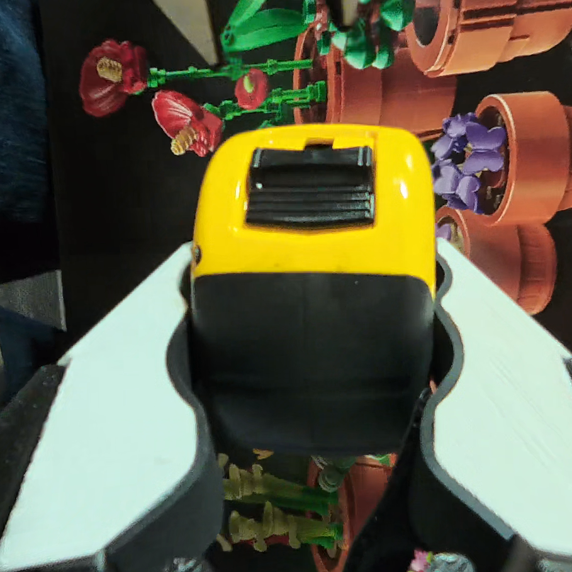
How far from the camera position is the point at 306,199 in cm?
9.5

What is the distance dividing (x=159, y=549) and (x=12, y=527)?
18 mm

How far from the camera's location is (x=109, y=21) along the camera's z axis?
0.668ft

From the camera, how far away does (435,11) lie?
0.517ft

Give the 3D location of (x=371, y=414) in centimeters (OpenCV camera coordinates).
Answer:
(1.7, 2.5, 9.6)

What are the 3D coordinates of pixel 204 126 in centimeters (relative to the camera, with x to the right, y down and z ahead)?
(-2.9, -5.9, 19.1)

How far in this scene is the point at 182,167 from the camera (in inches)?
7.76

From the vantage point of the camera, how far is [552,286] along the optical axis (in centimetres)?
15.2

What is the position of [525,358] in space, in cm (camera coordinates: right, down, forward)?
(4.3, 1.3, 8.7)

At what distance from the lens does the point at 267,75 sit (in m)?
0.180

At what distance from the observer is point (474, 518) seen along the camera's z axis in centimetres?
6.4

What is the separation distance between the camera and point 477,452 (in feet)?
0.233

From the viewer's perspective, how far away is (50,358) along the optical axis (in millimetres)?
315
